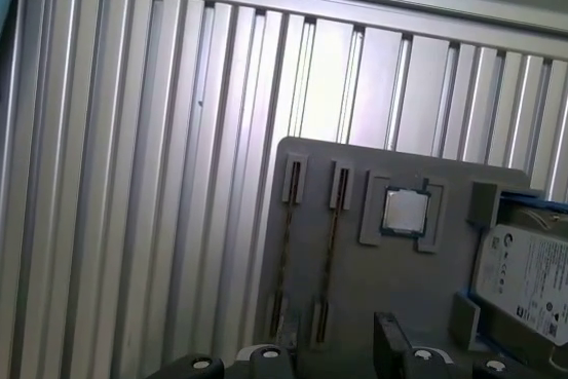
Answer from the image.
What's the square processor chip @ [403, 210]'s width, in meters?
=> about 0.034 m
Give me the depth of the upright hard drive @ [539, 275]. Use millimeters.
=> about 249 mm
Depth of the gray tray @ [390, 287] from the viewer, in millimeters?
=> about 330 mm
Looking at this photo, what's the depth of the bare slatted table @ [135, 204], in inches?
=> about 12.8 in
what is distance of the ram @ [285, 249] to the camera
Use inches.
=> about 12.7 in
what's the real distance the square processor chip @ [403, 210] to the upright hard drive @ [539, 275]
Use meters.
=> about 0.103 m
